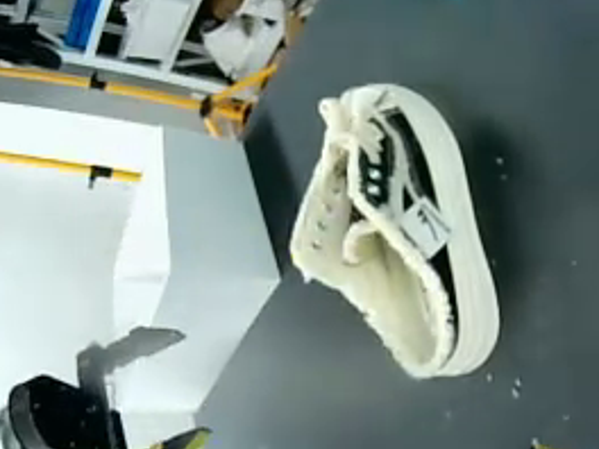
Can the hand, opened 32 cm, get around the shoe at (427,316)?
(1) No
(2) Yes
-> 2
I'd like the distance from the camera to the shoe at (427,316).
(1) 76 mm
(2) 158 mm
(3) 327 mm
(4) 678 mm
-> 3
